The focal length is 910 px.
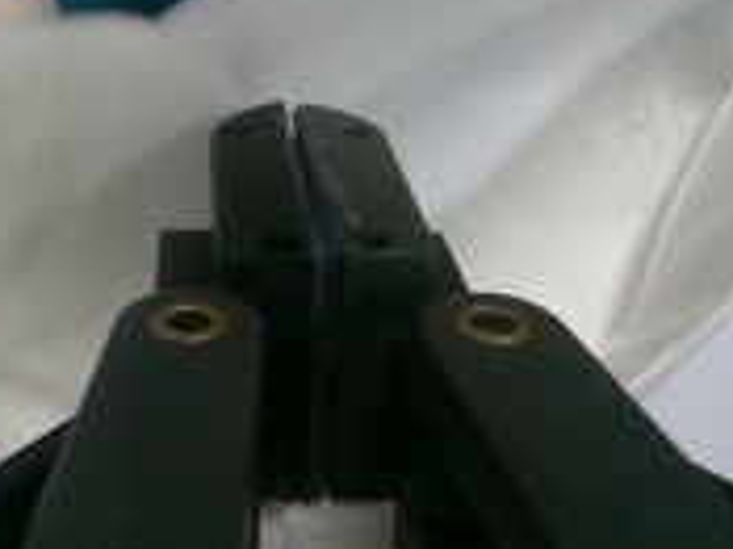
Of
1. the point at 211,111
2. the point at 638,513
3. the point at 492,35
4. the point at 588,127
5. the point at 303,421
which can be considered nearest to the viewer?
the point at 638,513

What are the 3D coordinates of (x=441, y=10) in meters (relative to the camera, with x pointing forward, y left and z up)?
(0.136, -0.011, 0.039)

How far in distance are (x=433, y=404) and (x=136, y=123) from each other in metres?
0.06

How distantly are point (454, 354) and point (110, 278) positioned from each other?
0.213ft

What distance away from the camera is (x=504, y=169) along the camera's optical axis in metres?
0.16

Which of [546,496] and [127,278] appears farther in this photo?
[127,278]

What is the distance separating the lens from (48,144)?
116 mm

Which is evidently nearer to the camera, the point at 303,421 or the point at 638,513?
the point at 638,513

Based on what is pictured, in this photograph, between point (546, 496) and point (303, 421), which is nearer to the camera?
point (546, 496)

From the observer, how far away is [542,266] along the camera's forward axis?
163 mm

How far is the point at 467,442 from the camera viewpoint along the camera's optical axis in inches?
2.78

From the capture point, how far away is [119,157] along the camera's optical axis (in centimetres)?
11.9

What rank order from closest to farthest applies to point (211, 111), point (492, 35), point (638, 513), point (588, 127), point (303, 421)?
point (638, 513)
point (303, 421)
point (211, 111)
point (492, 35)
point (588, 127)

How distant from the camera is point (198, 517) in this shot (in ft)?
0.19

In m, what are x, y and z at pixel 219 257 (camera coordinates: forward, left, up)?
(0.083, 0.014, 0.002)

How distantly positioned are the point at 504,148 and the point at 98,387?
10.4 cm

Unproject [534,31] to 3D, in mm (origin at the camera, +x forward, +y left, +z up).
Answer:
(152, -27, 40)

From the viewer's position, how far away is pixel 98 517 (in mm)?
56

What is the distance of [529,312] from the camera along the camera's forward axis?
0.08 metres

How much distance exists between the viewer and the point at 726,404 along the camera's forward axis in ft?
0.61

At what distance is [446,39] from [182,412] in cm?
9.0
